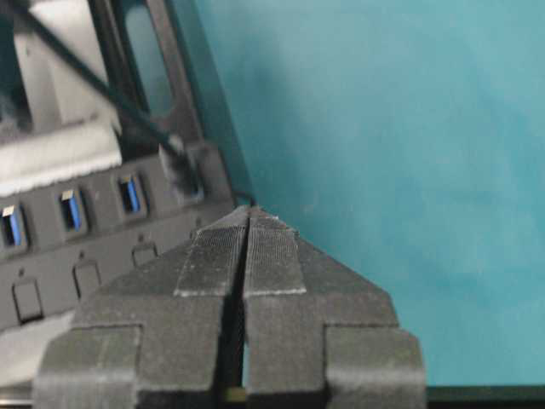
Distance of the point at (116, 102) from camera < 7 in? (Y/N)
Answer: Y
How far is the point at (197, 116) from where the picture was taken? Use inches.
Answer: roughly 9.8 in
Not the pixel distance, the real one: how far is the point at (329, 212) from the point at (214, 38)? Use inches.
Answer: roughly 4.0 in
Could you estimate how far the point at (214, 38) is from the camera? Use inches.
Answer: roughly 10.5 in
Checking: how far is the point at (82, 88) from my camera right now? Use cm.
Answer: roughly 22.9 cm
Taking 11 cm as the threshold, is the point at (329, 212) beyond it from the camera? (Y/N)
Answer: Y
